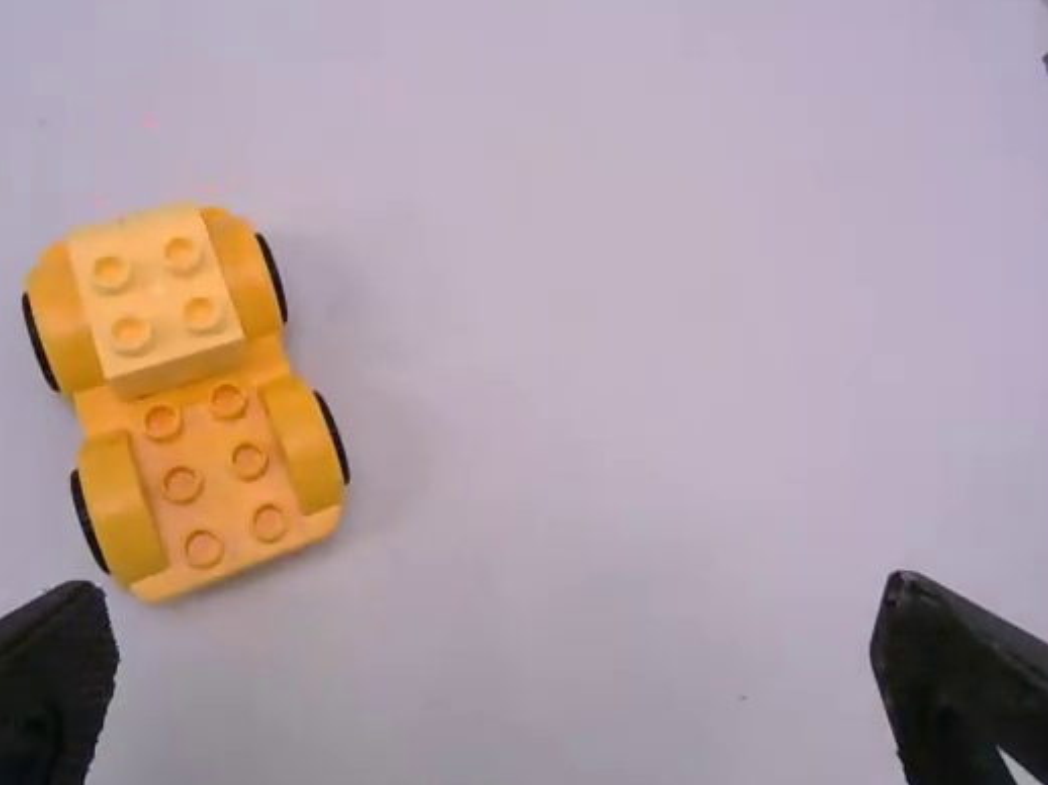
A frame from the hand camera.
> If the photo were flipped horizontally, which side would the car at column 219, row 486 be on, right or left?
Right
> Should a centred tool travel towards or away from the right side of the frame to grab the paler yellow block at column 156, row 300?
Away from
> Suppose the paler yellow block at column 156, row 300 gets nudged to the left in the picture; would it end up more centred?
No
